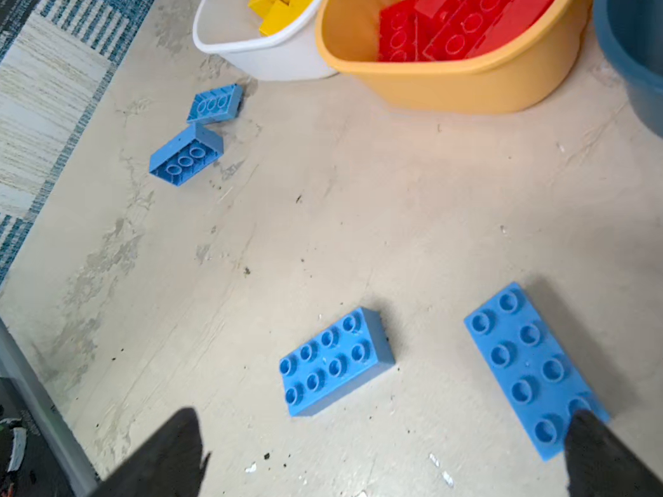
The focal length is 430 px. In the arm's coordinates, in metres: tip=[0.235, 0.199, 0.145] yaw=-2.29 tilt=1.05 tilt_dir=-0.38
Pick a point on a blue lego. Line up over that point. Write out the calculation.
Blue lego: at (545, 388)
Spot straight below the gripper: (533, 446)
Gap right in the image ~ 0.013 m
Gap up in the image ~ 0.021 m
Image right, in the arm's axes = (cos(yaw), sin(yaw)) = (cos(-2.29), sin(-2.29)) = (-0.659, -0.752)
Image up, in the arm's axes = (-sin(yaw), cos(yaw)) = (0.752, -0.659)
Move = gap right * image right + gap up * image up = 0.013 * (-0.659, -0.752) + 0.021 * (0.752, -0.659) = (0.007, -0.024) m
Target = tip + move = (0.235, 0.199) + (0.007, -0.024) = (0.242, 0.175) m
Length of the move = sqrt(0.007**2 + (-0.024)**2) = 0.025 m
Lined up already (within 0.02 m)? 0.025 >= 0.02, so no
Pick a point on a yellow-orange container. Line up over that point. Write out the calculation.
Yellow-orange container: at (494, 84)
Spot straight below the gripper: (533, 446)
Gap right in the image ~ 0.017 m (measured parallel to the ground, though from here the point appears left of the landing spot)
Gap up in the image ~ 0.155 m
Image right, in the arm's axes = (cos(yaw), sin(yaw)) = (cos(-2.29), sin(-2.29)) = (-0.659, -0.752)
Image up, in the arm's axes = (-sin(yaw), cos(yaw)) = (0.752, -0.659)
Move = gap right * image right + gap up * image up = 0.017 * (-0.659, -0.752) + 0.155 * (0.752, -0.659) = (0.105, -0.115) m
Target = tip + move = (0.235, 0.199) + (0.105, -0.115) = (0.340, 0.084) m
Length of the move = sqrt(0.105**2 + (-0.115)**2) = 0.156 m
Lined up already (within 0.02 m)? 0.156 >= 0.02, so no
